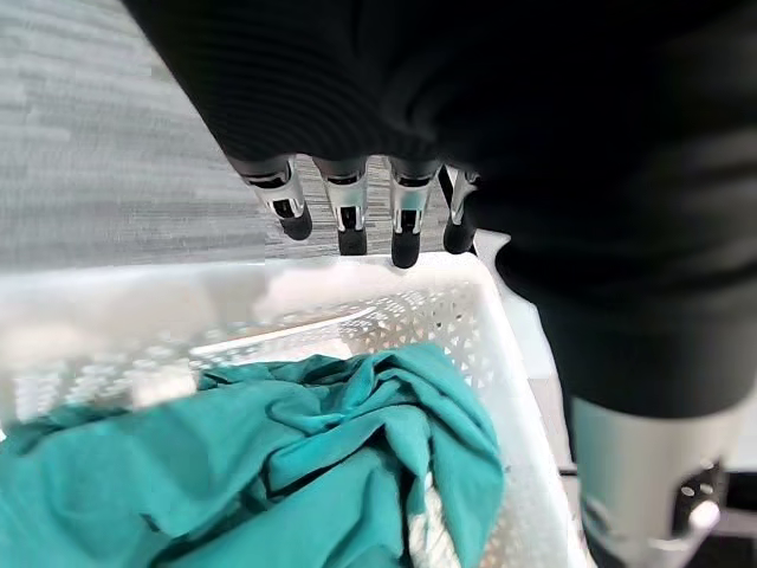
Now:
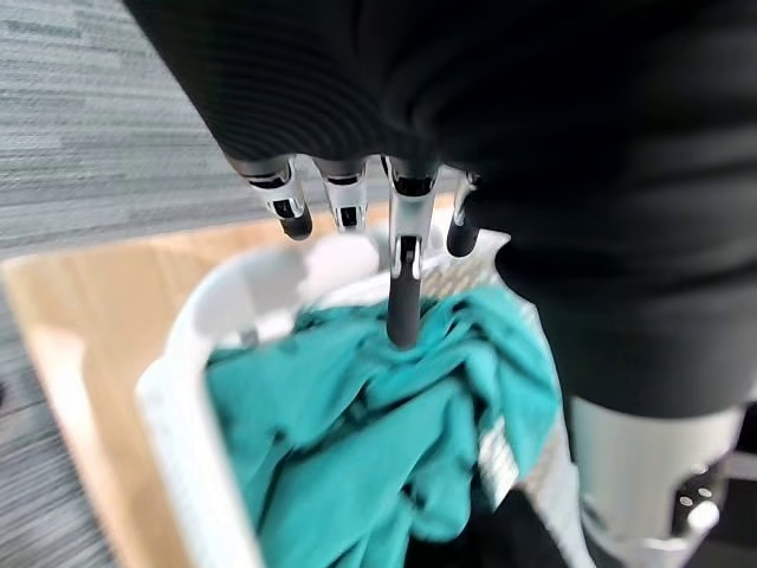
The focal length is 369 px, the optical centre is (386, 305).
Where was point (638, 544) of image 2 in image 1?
on the gripper
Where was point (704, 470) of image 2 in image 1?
on the gripper
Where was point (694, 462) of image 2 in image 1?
on the gripper
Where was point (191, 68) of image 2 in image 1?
on the gripper
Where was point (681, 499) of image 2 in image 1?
on the gripper
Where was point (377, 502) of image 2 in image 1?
out of view
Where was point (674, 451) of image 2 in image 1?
on the gripper
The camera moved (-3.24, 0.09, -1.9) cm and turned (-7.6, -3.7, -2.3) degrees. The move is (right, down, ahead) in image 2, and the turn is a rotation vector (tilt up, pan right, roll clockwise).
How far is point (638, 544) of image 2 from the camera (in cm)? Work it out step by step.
In image 1: it moves with the camera, so can't triangulate
Depth by eye: about 8.0 cm
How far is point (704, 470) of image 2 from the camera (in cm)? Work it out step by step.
In image 1: it moves with the camera, so can't triangulate
Depth by eye: about 6.8 cm
